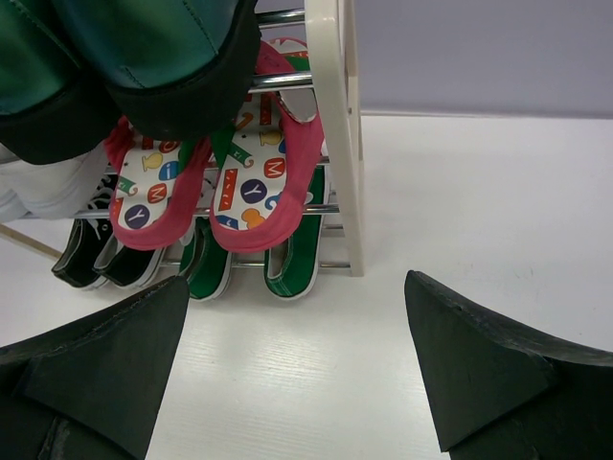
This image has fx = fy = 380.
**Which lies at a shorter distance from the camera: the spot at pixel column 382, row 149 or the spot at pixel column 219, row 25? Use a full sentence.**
Comparing the spot at pixel column 382, row 149 and the spot at pixel column 219, row 25, the smaller distance from the camera belongs to the spot at pixel column 219, row 25.

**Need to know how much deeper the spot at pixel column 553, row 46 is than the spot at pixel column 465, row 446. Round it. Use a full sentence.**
From the camera, the spot at pixel column 553, row 46 is more distant than the spot at pixel column 465, row 446 by 39 centimetres.

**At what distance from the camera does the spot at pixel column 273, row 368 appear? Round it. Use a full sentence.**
The distance from the camera to the spot at pixel column 273, row 368 is 49 centimetres.

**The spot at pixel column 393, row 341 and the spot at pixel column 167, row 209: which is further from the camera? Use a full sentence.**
Out of the spot at pixel column 393, row 341 and the spot at pixel column 167, row 209, the one further from the camera is the spot at pixel column 393, row 341.

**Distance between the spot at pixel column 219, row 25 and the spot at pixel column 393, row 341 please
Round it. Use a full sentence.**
Measured point to point, the spot at pixel column 219, row 25 and the spot at pixel column 393, row 341 are 41 centimetres apart.

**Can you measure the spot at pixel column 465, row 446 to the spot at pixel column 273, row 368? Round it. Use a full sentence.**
Going straight from the spot at pixel column 465, row 446 to the spot at pixel column 273, row 368 covers 43 centimetres.

